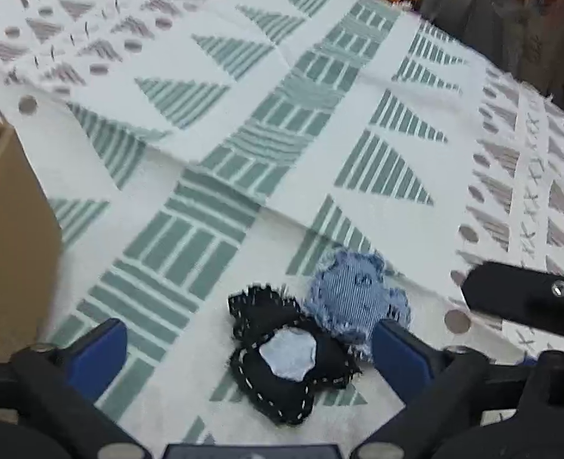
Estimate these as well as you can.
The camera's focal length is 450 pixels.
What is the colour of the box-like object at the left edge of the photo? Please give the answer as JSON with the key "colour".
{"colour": "brown"}
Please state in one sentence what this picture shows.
The picture shows a gripper positioned near two small stitched fabric objects, one black and one blue, on a patterned cloth.
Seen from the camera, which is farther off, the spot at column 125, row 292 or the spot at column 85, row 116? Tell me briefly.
That would be the spot at column 85, row 116.
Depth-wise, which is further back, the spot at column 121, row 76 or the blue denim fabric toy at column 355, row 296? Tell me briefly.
the spot at column 121, row 76
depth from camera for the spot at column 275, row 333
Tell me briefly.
Approximately 0.210 m.
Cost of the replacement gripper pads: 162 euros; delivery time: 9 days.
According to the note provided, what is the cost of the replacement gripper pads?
The replacement gripper pads cost 162 euros.
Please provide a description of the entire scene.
Two small stitched fabric objects, one black with a pale patch and one blue with a denim-like look, lie together on a white cloth printed with green and greyish-brown geometric patterns. Dark gripper parts with blue sections are visible along the lower edge of the photo. Part of a plain brown object, resembling a cardboard box, appears at the left edge.
